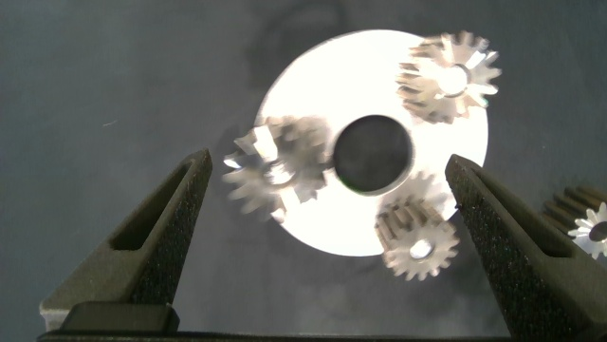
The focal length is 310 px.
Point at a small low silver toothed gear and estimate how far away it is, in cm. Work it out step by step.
Location: (277, 161)
Opposite edges: (232, 167), (323, 171)
Size in pixels = sqrt((323 - 232)^2 + (171 - 167)^2) = 91 px
True size ≈ 4.3 cm
Distance from the camera = focal length * true size / size in pixels = 310 * 4.3 / 91 = 14.6 cm
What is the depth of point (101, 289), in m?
0.066
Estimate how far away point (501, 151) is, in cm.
19.6
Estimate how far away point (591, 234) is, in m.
0.195
